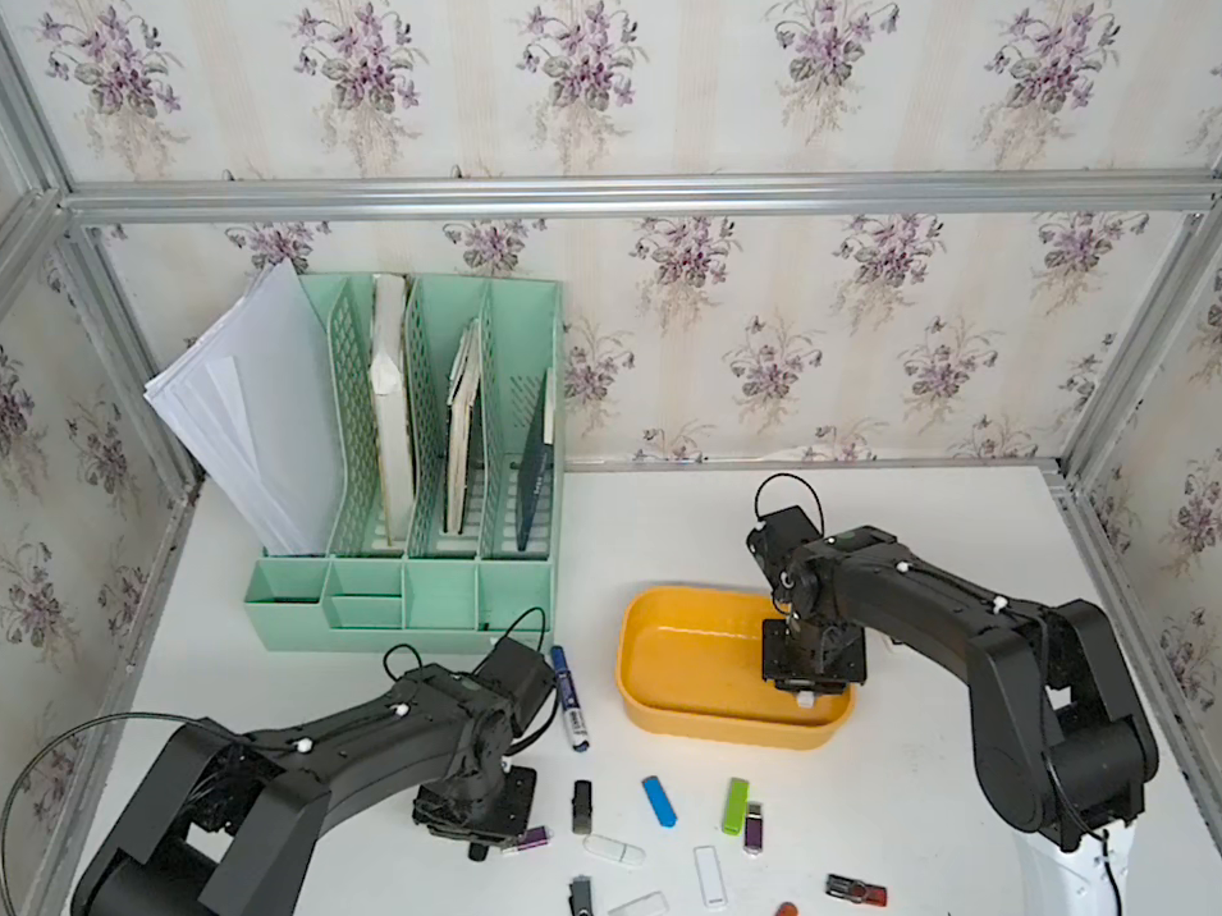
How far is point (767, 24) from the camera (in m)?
0.88
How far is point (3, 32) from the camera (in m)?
0.84
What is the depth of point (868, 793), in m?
0.94
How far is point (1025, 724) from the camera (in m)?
0.57
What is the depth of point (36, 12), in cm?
83.9
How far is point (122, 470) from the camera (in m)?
1.12
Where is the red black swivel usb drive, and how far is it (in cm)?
(834, 885), 87.6 cm
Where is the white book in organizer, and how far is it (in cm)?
(394, 416), 98.0 cm
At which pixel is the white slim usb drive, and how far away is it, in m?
(714, 891), 0.873 m
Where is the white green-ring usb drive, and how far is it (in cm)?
(613, 850), 90.2 cm
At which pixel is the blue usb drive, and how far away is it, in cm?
(653, 786), 94.6 cm
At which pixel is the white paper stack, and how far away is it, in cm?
(252, 386), 96.3 cm
